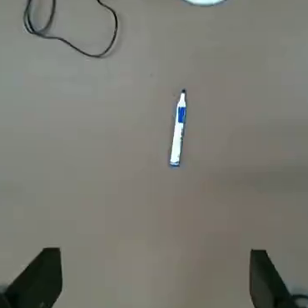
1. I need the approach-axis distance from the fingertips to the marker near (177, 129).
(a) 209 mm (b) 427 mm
b
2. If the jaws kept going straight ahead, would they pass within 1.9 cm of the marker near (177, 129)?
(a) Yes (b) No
b
